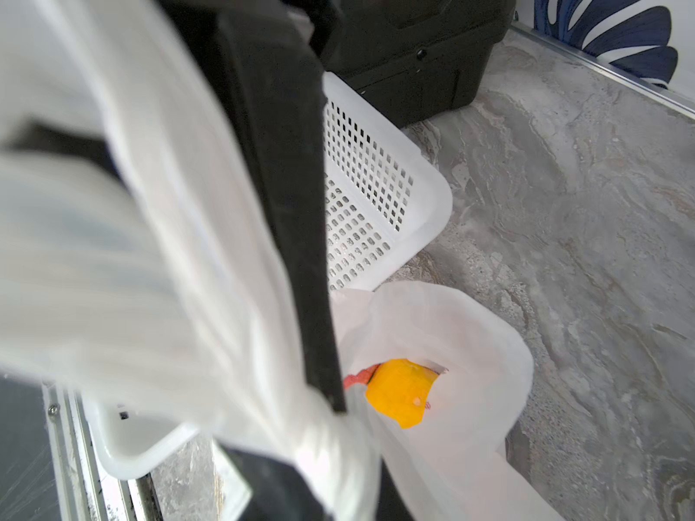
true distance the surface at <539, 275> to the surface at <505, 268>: 1.3 in.
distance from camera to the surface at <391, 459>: 2.6 in.
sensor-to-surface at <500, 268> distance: 13.0 in.
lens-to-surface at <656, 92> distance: 15.2 in.
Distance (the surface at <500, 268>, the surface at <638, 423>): 6.2 in.
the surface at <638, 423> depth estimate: 10.6 in.
